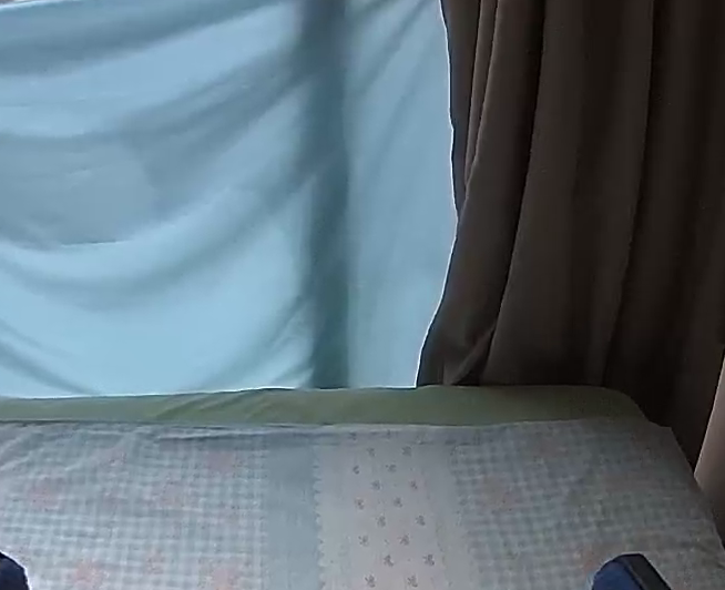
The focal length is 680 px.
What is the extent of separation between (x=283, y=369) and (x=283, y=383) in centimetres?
3.0

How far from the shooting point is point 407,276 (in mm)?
1187

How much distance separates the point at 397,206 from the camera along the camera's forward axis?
44.26 inches

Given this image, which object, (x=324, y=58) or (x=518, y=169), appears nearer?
(x=518, y=169)

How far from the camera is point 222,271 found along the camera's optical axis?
1135 millimetres

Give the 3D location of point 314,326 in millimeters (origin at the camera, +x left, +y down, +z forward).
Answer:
(86, 57, 1221)

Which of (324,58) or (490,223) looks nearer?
(490,223)

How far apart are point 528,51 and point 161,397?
71.8 cm

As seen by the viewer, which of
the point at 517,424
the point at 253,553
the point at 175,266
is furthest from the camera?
the point at 175,266

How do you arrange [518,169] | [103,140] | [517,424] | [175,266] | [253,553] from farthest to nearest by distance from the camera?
[175,266] > [103,140] > [517,424] > [518,169] > [253,553]

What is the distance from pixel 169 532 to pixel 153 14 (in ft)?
2.441

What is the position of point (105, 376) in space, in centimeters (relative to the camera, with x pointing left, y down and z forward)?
(47.8, 14.7, 120.3)

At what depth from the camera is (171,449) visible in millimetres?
891

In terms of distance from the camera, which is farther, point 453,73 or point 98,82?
point 98,82

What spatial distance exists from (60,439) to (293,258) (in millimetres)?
482

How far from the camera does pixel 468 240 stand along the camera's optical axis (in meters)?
0.943

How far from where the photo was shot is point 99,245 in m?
1.089

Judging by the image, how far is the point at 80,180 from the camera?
1036mm

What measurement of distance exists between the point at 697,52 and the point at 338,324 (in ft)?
2.496

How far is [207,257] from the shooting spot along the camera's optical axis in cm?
112.0

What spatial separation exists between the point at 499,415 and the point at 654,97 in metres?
0.508

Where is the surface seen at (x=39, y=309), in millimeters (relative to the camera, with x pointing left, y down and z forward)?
(578, 17, 1129)

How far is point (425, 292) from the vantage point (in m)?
1.199
